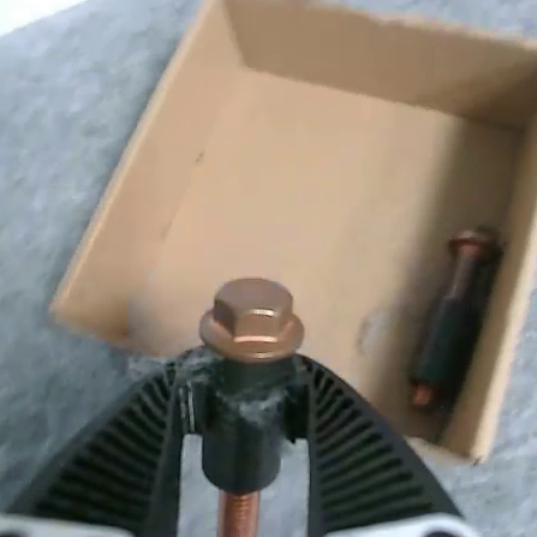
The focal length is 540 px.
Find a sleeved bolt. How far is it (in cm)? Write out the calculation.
Position in the image: (252, 320)
Opposite edges: (200, 326), (295, 314)
Apparent size = √((295 − 200)² + (326 − 314)²) = 96 px
Actual size ≈ 1.9 cm
Depth = focal length × actual size / apparent size = 540 × 1.9 / 96 = 10.7 cm
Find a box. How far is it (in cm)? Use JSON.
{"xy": [358, 47], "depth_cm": 23.8}
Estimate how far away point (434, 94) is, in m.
0.25
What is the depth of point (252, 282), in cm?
11.0
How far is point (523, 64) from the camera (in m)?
0.21
